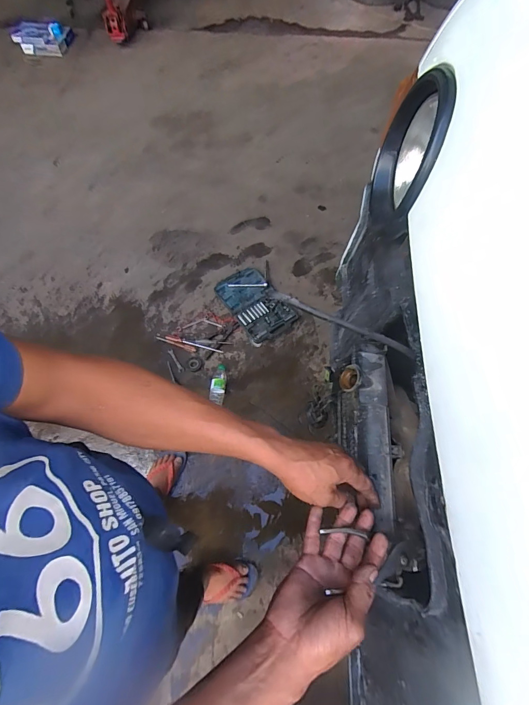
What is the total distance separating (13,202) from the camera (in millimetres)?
1732

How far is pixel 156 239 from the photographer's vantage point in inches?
68.45

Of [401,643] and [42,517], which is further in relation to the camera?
[401,643]

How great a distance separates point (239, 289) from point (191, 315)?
243mm

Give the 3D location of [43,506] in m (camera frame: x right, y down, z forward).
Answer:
(-0.173, 0.118, 0.286)

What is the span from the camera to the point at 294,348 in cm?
152.6

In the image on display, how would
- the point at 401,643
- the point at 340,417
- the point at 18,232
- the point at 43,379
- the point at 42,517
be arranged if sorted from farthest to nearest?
1. the point at 18,232
2. the point at 340,417
3. the point at 401,643
4. the point at 43,379
5. the point at 42,517

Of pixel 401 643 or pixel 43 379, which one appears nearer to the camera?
pixel 43 379

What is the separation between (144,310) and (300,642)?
1.42 metres

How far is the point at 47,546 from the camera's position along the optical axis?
263 millimetres

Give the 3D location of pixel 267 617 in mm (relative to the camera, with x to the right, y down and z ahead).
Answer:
(3, 267, 380)

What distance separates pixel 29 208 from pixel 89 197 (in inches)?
11.93

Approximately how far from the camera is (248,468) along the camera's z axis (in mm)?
1331

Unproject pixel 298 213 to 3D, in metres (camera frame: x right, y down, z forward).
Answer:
(0.176, -0.727, 1.760)

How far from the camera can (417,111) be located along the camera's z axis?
0.52m

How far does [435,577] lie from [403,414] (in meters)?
0.23

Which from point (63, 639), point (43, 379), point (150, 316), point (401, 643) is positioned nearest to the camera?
point (63, 639)

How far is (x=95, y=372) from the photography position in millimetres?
355

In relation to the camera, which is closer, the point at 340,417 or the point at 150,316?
the point at 340,417

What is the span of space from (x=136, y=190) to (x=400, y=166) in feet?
5.21

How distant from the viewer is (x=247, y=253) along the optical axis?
5.609 feet

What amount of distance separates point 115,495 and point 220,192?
1.74 m

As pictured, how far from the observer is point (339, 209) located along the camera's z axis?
1.87m
